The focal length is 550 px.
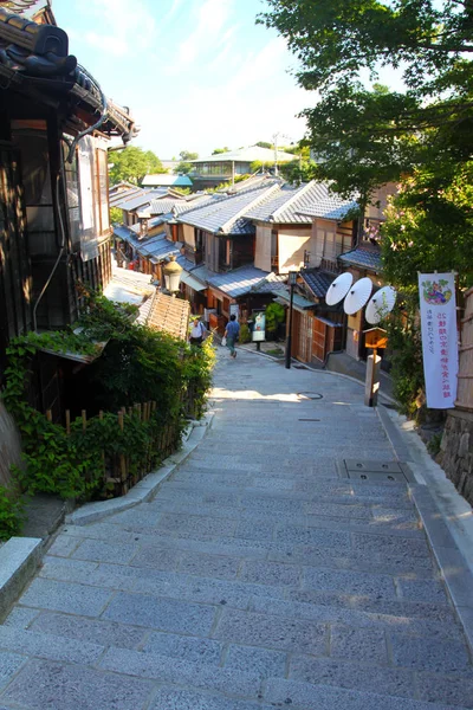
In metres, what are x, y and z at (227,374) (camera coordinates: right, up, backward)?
(-0.36, -0.79, -22.33)

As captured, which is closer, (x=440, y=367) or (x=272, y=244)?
(x=440, y=367)

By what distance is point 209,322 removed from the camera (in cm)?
3578

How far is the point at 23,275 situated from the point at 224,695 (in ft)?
17.6

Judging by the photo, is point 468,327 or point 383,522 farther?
point 468,327

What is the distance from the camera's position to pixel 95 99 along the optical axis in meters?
6.62

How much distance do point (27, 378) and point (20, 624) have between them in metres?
3.12

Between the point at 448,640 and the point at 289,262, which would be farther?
the point at 289,262

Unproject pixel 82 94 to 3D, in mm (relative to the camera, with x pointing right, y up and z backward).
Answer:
(-1689, 2854, -6043)

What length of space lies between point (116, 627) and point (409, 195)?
638 cm

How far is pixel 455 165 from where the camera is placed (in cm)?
722

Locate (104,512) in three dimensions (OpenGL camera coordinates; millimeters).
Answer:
(-1571, -1881, -6578)

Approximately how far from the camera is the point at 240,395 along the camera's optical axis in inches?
683

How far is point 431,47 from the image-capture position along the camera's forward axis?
6.60 metres

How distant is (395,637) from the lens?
4.37m

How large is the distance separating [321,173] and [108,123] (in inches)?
150

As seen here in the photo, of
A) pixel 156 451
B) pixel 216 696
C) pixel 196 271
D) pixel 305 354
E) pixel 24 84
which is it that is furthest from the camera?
pixel 196 271

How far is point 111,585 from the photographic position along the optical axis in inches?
198

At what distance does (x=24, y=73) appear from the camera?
4.99 meters

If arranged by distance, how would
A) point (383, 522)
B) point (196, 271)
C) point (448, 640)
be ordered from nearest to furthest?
1. point (448, 640)
2. point (383, 522)
3. point (196, 271)

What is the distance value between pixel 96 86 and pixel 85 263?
3515 millimetres

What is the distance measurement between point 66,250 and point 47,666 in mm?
5625

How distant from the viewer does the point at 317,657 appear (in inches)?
162
